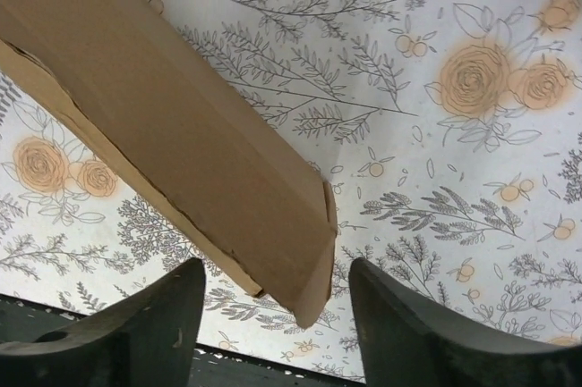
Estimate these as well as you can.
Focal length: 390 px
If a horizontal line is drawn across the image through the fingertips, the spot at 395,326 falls below it.
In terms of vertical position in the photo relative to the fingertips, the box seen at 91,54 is further up.
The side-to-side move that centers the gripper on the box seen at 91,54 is 6.0 centimetres to the left.
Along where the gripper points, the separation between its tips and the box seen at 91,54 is 4.0 centimetres.
